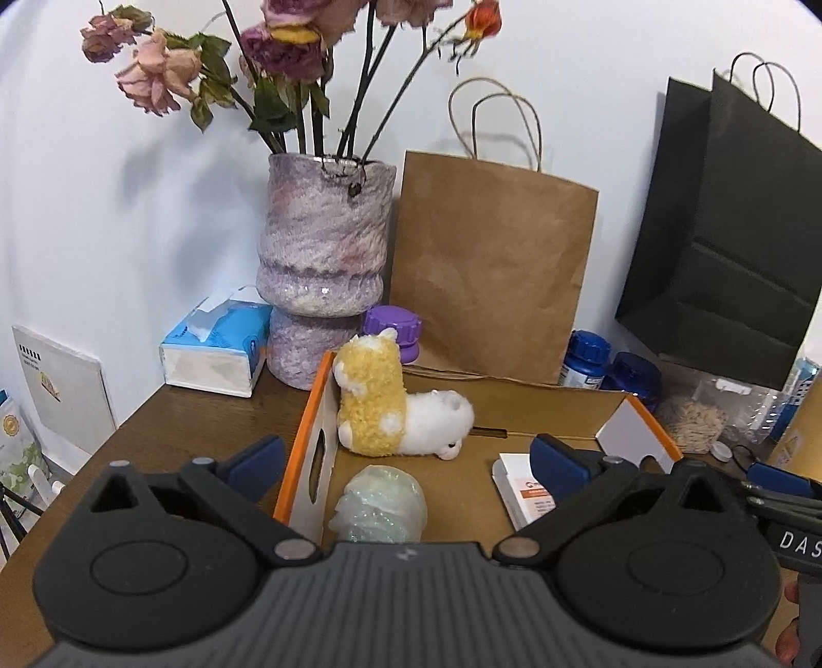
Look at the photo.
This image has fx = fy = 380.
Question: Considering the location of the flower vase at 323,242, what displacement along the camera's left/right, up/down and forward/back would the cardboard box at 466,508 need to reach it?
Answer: 120 mm left, 221 mm up and 29 mm forward

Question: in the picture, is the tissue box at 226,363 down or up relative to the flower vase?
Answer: down

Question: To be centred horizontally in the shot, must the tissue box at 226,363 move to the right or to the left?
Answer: right

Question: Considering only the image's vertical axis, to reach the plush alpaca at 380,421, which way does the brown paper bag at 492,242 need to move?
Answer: down

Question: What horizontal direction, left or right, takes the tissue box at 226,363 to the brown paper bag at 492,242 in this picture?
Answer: right

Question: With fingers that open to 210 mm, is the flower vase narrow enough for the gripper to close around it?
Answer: yes

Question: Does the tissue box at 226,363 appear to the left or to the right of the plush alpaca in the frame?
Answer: left

